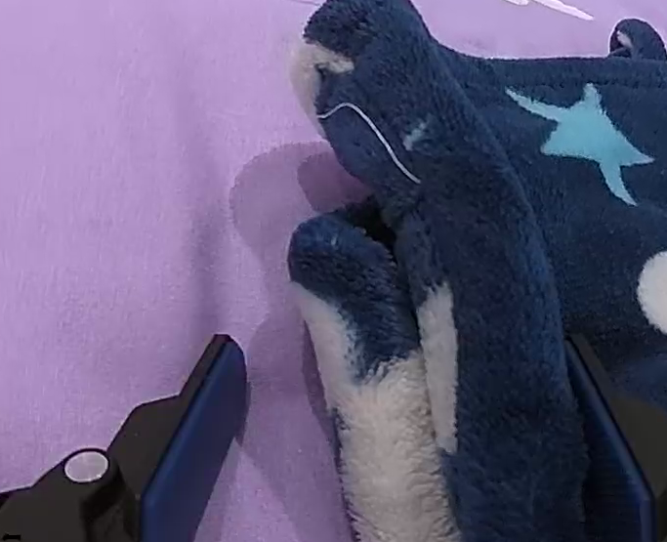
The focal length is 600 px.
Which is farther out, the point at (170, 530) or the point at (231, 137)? the point at (231, 137)
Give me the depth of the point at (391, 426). 103 millimetres
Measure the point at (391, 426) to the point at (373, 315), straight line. 21 millimetres
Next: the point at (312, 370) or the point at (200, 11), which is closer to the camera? the point at (312, 370)
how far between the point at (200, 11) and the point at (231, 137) 58 millimetres
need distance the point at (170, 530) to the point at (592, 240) 105 millimetres
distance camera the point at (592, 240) 127 millimetres
